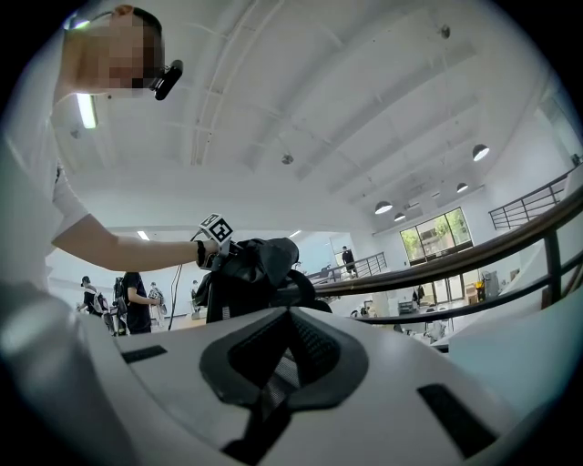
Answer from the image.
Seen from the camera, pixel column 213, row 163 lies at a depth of 8ft.
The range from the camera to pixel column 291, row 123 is 7ft.
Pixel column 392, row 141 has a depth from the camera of 9ft.
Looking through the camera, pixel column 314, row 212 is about 13ft away.
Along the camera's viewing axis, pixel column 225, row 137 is 7ft out.
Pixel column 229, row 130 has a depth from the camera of 6ft.
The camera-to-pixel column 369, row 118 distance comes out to 7ft.
